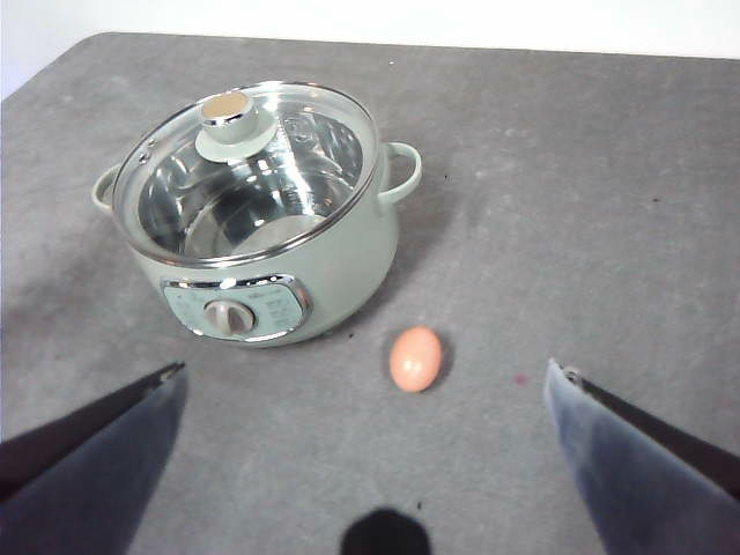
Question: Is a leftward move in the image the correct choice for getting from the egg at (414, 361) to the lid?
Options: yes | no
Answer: yes

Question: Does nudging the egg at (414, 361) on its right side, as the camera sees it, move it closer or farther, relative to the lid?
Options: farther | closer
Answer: closer

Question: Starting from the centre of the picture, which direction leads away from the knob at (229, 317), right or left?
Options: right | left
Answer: right

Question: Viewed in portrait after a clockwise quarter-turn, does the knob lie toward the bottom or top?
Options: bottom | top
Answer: top

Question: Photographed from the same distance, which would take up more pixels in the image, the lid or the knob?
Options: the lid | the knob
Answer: the lid

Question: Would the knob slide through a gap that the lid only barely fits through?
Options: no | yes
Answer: yes

